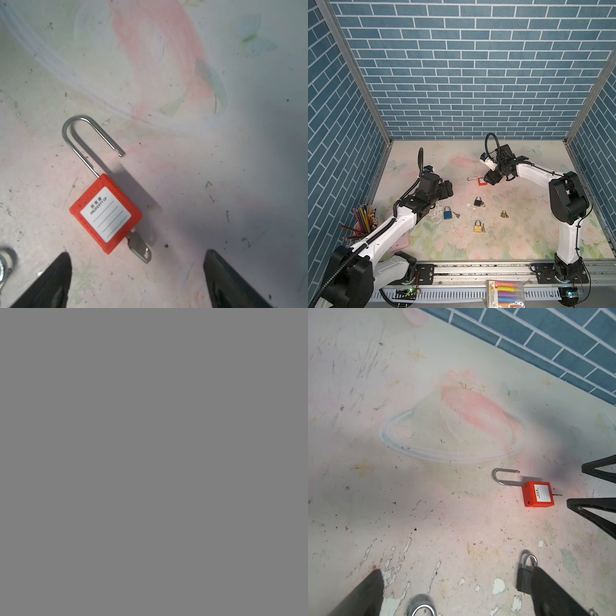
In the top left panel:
[request] How far is the shackle near (87, 141) from where the fingertips are?
(A) 2.6 cm
(B) 10.5 cm
(C) 5.3 cm
[reply] (B) 10.5 cm
[request] my fingertips and the key near (139, 249): how far apart?
(A) 12.4 cm
(B) 6.1 cm
[reply] (B) 6.1 cm
